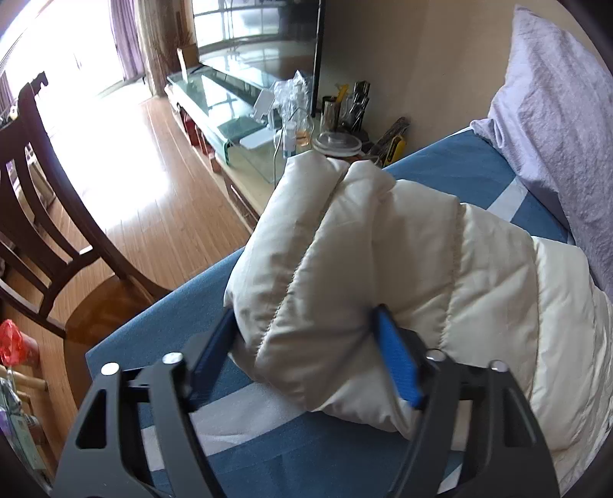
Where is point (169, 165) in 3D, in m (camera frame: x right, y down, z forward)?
(-0.860, -0.529, 1.251)

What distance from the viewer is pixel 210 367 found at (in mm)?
75

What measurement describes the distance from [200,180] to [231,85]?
0.539 meters

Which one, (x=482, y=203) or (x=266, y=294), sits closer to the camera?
(x=266, y=294)

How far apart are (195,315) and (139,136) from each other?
214.2cm

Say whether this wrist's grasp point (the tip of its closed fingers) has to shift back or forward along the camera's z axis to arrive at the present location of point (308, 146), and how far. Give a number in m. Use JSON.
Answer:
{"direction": "forward", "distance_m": 0.477}

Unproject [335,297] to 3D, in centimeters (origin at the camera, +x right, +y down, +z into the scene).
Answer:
(1.2, 2.1, 9.8)

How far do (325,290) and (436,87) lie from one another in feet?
1.929

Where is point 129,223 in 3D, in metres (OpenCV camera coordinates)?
(-0.968, -0.139, 1.031)

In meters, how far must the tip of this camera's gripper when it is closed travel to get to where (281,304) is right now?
0.037

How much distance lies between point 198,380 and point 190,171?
1399mm

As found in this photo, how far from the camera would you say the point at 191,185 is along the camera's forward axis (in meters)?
1.155

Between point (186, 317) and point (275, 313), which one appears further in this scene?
point (186, 317)

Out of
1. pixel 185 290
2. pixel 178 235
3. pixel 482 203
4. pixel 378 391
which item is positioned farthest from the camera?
pixel 178 235

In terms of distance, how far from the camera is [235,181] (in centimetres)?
72.2

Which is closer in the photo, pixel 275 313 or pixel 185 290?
pixel 275 313

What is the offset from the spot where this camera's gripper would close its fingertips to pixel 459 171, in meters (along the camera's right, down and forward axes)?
(0.165, -0.118, 0.073)

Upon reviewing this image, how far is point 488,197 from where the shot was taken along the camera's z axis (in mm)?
188

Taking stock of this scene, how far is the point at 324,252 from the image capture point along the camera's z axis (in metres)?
0.100

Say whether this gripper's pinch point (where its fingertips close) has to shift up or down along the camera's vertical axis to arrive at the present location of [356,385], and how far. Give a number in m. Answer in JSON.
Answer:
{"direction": "down", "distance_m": 0.027}

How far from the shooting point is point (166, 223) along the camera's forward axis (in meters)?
1.031

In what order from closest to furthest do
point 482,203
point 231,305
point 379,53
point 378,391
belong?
point 378,391 < point 231,305 < point 482,203 < point 379,53

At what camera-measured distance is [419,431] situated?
0.139 feet

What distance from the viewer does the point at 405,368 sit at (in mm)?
72

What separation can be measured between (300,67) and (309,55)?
5.3 cm

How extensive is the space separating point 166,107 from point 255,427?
2.559 meters

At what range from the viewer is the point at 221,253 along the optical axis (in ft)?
3.117
